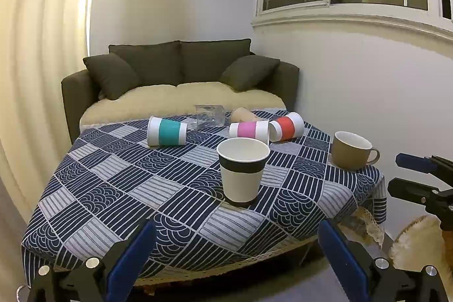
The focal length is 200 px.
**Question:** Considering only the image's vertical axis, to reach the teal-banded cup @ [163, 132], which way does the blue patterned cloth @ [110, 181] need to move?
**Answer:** up

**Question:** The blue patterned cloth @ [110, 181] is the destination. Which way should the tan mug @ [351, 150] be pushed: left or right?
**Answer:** left

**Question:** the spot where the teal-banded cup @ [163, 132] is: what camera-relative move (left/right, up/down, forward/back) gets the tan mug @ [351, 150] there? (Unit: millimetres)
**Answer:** 421 mm left, 42 mm up, 40 mm forward

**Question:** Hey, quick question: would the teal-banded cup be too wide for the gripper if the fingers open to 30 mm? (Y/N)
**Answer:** Y

